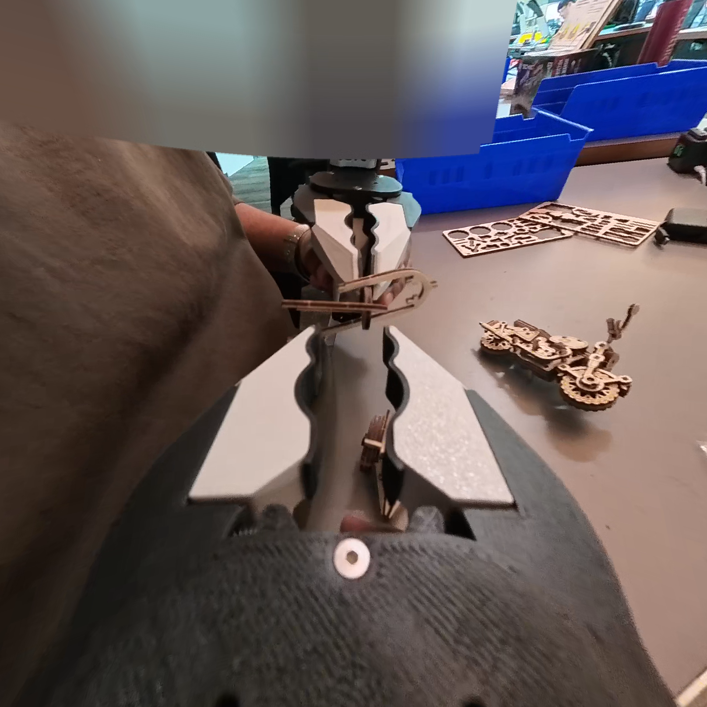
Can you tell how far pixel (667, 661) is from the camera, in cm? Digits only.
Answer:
14.5
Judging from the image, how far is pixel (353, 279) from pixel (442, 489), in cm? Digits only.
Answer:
11.3
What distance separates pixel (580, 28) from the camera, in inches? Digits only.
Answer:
34.0
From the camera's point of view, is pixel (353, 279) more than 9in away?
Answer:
Nope.
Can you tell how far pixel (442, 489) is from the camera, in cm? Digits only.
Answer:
6.5
